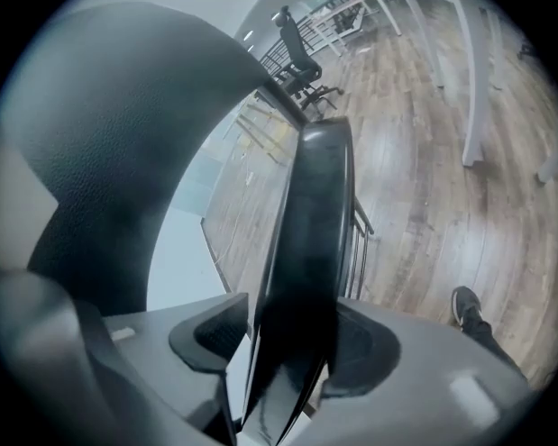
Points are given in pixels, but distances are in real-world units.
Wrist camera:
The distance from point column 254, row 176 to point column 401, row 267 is 6.7 feet.
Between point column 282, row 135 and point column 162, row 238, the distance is 8.6 feet.
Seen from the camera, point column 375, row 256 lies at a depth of 2.0 feet.
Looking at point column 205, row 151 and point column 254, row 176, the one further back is point column 205, row 151.
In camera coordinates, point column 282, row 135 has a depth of 3.7 feet.
